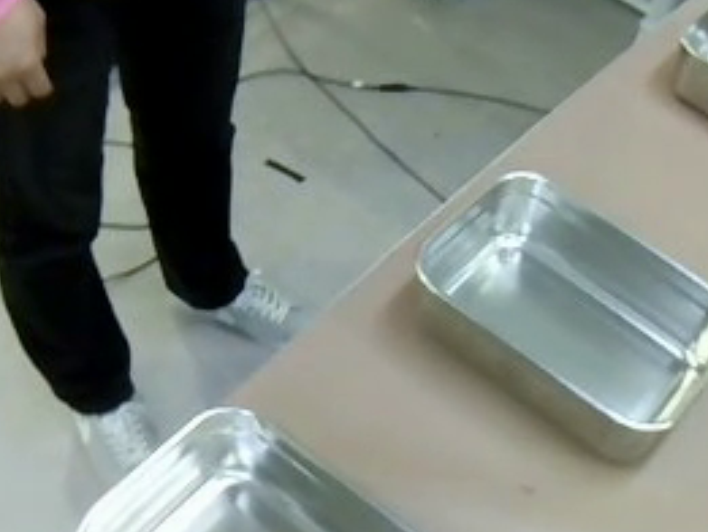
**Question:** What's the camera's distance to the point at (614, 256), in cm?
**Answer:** about 62.1 cm

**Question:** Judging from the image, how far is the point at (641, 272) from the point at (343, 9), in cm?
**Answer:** about 182.3 cm

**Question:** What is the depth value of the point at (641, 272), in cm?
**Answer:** about 61.5 cm

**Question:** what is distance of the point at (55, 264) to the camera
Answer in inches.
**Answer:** about 49.1 in

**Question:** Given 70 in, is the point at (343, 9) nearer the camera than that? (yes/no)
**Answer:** no

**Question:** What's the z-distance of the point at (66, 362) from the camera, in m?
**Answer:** about 1.399 m

